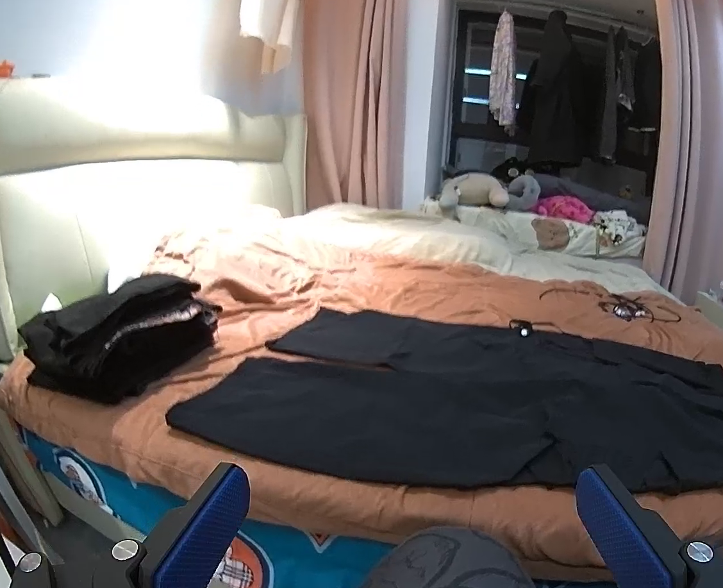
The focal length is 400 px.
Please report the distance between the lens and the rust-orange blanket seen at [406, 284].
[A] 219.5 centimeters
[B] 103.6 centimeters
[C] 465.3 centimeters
B
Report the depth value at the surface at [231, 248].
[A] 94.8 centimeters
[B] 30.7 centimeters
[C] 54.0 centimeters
A
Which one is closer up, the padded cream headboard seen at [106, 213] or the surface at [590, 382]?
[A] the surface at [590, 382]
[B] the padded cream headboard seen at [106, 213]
A
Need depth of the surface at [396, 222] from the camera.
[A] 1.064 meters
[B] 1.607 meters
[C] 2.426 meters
B
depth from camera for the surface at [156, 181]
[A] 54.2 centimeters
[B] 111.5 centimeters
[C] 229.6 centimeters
B
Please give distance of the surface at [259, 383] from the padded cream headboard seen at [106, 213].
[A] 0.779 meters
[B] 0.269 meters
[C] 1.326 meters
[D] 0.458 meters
A
